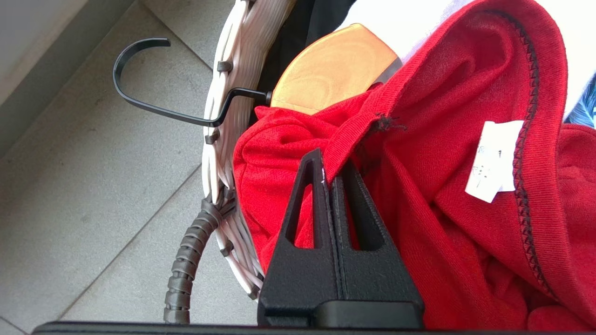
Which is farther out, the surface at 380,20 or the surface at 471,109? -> My answer is the surface at 380,20.
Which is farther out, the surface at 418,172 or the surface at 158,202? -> My answer is the surface at 158,202.
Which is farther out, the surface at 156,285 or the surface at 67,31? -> My answer is the surface at 156,285.
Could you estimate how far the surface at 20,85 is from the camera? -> It's 0.404 m away.
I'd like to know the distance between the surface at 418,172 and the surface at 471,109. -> 0.041 m or so.
